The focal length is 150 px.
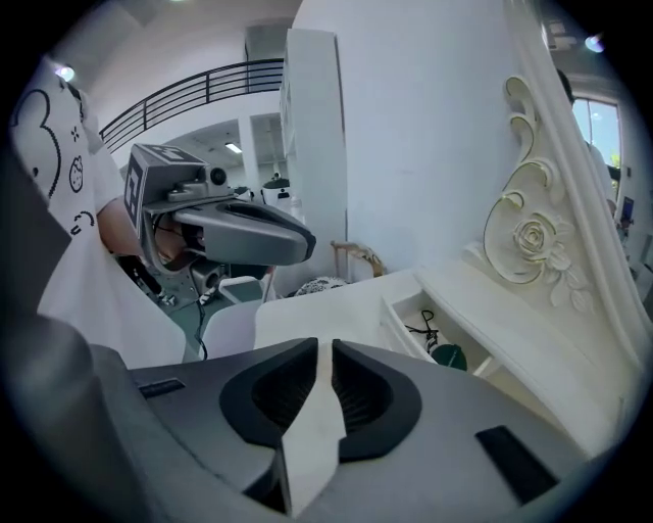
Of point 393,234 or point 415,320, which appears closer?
point 415,320

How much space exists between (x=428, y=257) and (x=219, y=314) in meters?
1.030

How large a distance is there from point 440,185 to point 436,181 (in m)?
0.016

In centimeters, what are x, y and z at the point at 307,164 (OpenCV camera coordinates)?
(-8.9, -47.4, 69.0)

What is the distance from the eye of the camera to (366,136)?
1.655 ft

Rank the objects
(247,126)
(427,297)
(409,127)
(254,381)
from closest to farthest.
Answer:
(254,381) → (427,297) → (409,127) → (247,126)

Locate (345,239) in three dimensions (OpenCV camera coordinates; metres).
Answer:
(0.122, -0.129, 0.935)

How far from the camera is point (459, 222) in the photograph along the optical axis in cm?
26.6

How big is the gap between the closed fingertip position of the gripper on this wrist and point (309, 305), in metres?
0.213

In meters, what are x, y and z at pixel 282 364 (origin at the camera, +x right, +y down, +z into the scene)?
(-0.022, 0.054, 0.069)

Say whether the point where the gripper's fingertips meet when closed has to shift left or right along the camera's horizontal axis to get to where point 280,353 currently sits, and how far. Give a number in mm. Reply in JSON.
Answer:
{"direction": "left", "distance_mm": 19}

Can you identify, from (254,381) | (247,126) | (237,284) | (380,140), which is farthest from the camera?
(247,126)

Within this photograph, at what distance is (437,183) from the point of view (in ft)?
0.976

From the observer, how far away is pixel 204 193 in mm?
111

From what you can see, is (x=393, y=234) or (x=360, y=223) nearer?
(x=393, y=234)

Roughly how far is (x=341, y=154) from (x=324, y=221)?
1.206 ft

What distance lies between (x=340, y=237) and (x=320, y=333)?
72.5 cm

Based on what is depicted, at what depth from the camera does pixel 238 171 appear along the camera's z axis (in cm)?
337.6

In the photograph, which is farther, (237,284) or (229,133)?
(229,133)

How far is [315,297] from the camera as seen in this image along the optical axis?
0.336 metres

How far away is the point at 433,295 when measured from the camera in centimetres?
18.9

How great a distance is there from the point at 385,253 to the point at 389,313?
433mm

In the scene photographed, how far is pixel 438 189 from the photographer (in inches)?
11.81

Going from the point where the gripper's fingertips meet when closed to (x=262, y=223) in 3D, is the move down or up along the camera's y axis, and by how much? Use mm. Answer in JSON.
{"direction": "up", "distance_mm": 79}

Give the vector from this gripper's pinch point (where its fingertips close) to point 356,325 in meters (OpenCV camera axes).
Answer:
(0.063, 0.064, 0.156)

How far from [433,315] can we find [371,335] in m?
0.113

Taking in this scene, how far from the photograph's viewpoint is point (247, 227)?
0.092m
